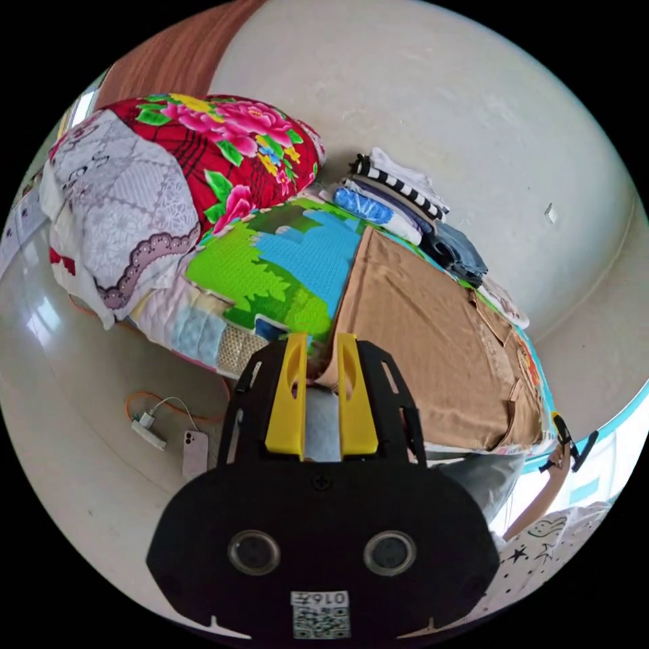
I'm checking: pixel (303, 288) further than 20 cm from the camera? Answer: Yes.
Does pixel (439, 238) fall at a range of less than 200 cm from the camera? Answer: Yes.
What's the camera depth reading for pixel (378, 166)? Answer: 58 cm.
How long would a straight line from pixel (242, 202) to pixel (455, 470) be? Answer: 109 cm.
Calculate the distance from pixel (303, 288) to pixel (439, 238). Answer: 77 cm.
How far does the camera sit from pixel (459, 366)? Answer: 37 cm.
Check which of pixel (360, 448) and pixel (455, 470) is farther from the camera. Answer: Pixel (455, 470).
